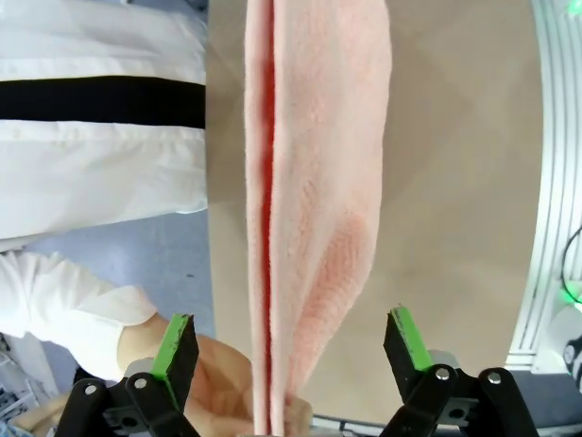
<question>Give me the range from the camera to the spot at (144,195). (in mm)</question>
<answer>535 millimeters.</answer>
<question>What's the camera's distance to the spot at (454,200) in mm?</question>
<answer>507 millimeters.</answer>
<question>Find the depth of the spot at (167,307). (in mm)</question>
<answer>1894 millimeters.</answer>
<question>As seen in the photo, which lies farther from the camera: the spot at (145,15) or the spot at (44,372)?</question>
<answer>The spot at (44,372).</answer>
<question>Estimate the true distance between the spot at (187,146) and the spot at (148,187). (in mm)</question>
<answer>106 millimeters.</answer>
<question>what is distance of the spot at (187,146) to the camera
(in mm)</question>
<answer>586 millimeters.</answer>
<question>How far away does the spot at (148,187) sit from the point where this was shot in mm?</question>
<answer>537 millimeters.</answer>
